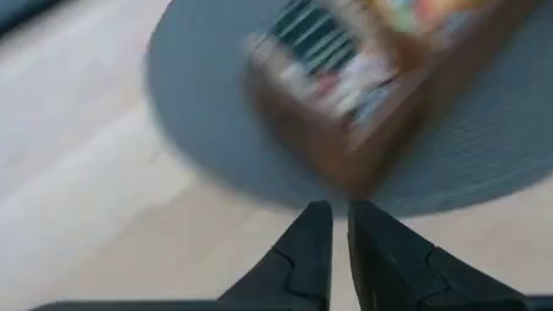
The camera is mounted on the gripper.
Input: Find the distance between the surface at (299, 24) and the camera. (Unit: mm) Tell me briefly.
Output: The depth at the surface at (299, 24) is 213 mm.
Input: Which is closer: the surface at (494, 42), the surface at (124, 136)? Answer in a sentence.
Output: From the camera's viewpoint, the closer of the surface at (494, 42) and the surface at (124, 136) is the surface at (494, 42).
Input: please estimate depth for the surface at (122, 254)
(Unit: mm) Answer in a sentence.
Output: The surface at (122, 254) lies at roughly 236 mm from the camera.
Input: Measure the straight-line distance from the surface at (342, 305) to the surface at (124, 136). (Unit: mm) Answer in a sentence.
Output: distance from the surface at (342, 305) to the surface at (124, 136) is roughly 191 mm
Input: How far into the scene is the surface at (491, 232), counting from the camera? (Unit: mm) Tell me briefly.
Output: The surface at (491, 232) is at a depth of 184 mm.
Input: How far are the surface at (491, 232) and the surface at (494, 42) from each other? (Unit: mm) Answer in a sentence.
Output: The straight-line distance between the surface at (491, 232) and the surface at (494, 42) is 125 mm.
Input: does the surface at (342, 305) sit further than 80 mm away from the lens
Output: yes
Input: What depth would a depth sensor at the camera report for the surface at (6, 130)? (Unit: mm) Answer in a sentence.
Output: Along the camera's viewing axis, the surface at (6, 130) is 332 mm out.
